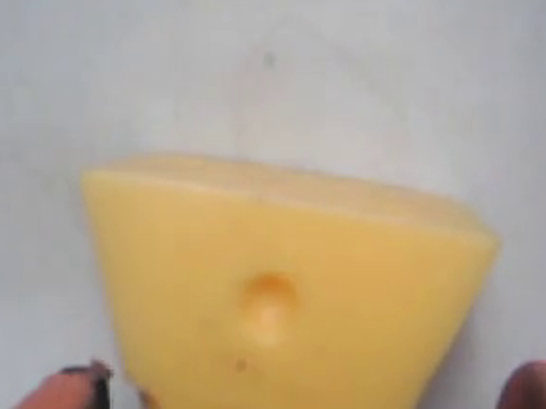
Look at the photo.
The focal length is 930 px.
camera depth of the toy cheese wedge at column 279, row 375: 0.112 meters
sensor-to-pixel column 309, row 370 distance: 0.112 meters
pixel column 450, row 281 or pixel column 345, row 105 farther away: pixel column 345, row 105
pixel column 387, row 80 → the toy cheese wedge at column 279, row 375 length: 0.050 meters
